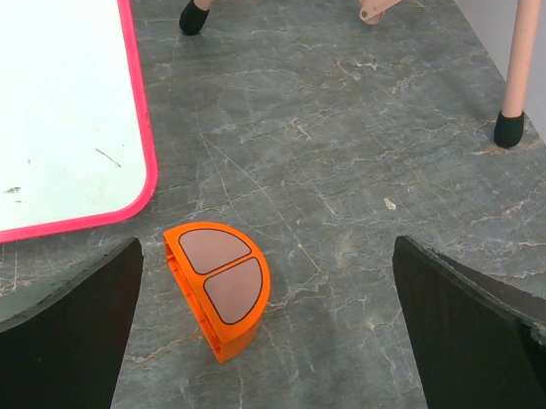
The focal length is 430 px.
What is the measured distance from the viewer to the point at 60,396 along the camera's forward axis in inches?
3.66

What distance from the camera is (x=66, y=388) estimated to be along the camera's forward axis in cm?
9.6

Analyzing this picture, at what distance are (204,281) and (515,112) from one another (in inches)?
10.18

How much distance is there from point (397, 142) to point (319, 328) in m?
0.160

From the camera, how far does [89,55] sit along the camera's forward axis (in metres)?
0.199

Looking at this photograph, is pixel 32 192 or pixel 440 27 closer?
pixel 32 192

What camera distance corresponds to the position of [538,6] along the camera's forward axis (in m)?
0.269

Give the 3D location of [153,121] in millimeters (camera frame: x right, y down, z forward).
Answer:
(-83, -58, 295)

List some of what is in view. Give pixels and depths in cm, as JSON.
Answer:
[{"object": "orange half-round block", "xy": [219, 285], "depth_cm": 19.8}]

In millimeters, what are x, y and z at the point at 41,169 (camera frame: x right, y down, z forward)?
(-110, -17, 202)

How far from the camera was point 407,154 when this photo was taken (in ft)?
1.019

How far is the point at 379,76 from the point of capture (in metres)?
0.361

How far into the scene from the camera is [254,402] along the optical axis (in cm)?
20.0

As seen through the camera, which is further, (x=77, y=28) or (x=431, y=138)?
(x=431, y=138)

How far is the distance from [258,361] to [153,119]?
0.178 meters

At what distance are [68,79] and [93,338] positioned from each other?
0.453 ft

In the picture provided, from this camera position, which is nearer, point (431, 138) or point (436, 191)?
point (436, 191)

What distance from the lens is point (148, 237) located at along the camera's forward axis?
0.797 feet
